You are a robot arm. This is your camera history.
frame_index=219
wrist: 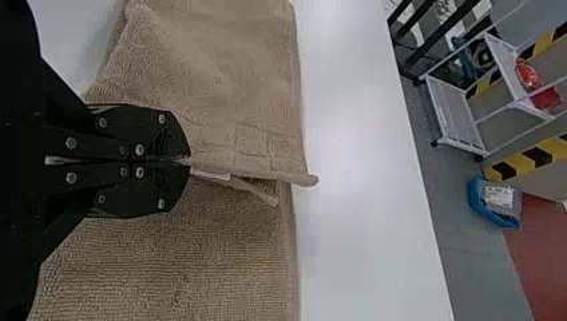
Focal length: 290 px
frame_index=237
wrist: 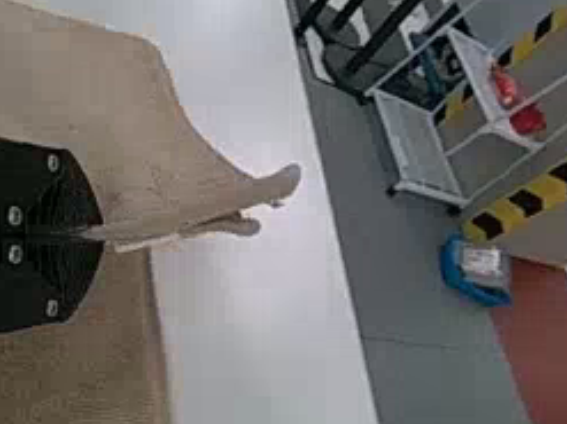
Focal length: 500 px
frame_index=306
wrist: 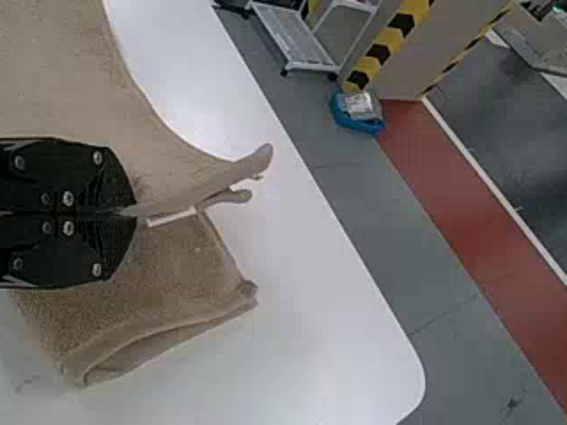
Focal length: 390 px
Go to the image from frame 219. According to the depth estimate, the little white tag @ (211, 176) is 217 mm from the camera.
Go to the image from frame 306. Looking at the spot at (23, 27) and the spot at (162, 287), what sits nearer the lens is the spot at (162, 287).
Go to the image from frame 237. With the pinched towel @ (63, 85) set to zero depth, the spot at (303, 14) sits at 2003 mm.
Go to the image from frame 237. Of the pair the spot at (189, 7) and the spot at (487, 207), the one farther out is the spot at (487, 207).
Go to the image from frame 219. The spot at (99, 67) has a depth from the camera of 247 mm.
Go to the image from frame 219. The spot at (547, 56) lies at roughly 1733 mm from the camera.
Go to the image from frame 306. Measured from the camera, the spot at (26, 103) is 317 mm away.
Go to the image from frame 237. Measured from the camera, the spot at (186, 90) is 463 mm away.
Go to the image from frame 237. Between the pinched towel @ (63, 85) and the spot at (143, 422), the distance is 242 mm.
